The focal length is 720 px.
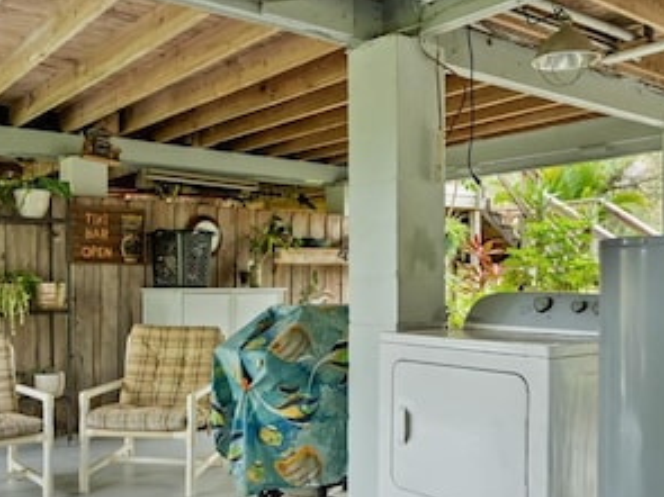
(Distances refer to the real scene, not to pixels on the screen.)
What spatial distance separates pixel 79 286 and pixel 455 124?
3603 millimetres

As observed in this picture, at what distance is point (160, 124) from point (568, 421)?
495 cm

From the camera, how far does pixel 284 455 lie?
3727 millimetres

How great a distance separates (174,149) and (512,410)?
494 cm

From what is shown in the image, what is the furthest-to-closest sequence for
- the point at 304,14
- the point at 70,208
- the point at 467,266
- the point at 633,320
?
the point at 467,266, the point at 70,208, the point at 304,14, the point at 633,320

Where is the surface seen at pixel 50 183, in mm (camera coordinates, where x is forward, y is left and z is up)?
(5749, 2290, 526)

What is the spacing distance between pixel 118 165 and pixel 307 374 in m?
3.62

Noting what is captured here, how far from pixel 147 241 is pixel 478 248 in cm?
333

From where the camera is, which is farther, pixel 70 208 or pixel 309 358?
pixel 70 208

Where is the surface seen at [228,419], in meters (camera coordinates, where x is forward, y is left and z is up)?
(3.99, 0.59, -0.97)

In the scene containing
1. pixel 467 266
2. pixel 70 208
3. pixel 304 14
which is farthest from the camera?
pixel 467 266

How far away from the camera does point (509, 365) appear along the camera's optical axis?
2.72m

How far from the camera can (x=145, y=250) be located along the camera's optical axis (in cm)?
642

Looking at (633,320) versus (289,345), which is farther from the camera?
(289,345)

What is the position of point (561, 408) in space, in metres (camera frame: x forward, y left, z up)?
(2.66, -0.84, -0.59)

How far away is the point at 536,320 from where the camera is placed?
312 centimetres

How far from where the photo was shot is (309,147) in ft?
25.0

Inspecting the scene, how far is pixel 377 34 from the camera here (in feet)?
12.1

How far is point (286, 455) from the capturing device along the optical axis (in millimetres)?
3727

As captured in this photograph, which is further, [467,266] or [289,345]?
[467,266]

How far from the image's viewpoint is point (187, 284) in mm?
6499

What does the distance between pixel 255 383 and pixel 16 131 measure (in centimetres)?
361

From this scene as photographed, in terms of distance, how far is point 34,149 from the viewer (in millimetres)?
6026
